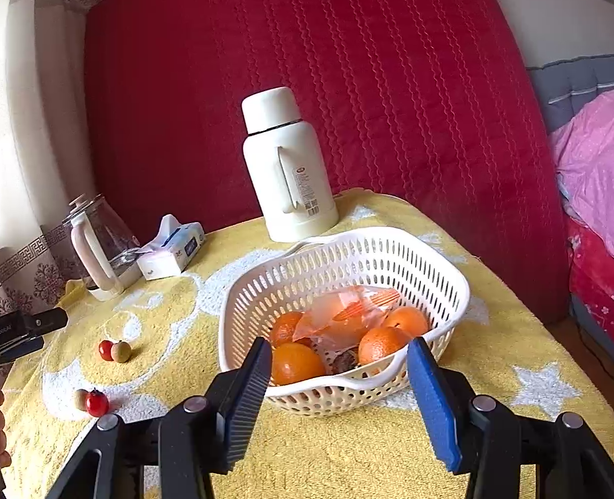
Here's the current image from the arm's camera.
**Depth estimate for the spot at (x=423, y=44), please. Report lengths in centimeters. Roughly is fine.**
The depth of the spot at (x=423, y=44) is 85 cm.

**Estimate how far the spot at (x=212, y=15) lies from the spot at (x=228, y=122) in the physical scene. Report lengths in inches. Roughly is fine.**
The real-world distance between the spot at (x=228, y=122) and the spot at (x=212, y=15) is approximately 18 in.

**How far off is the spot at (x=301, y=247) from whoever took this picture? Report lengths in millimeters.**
The distance from the camera to the spot at (x=301, y=247) is 302 mm.

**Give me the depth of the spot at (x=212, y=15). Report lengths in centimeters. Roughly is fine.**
From the viewpoint of this photo, the spot at (x=212, y=15) is 89 cm away.

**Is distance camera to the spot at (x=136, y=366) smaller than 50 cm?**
Yes.

